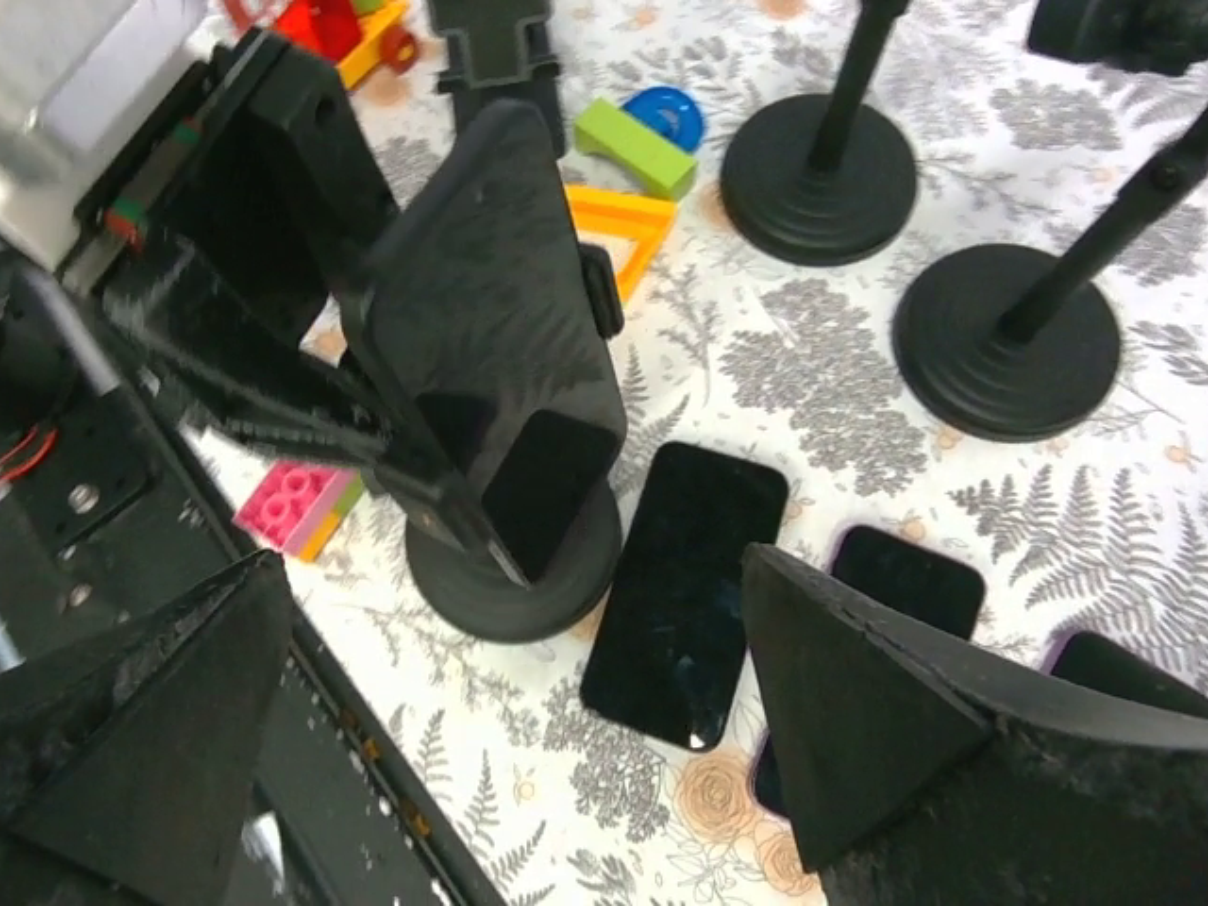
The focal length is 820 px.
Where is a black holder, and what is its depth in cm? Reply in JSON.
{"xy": [820, 165], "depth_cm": 45.9}
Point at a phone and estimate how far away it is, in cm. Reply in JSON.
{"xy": [663, 669], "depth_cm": 39.7}
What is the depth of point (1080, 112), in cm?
48.1
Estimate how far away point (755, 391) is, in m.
0.45
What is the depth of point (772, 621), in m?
0.13
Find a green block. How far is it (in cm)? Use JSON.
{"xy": [614, 136], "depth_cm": 47.7}
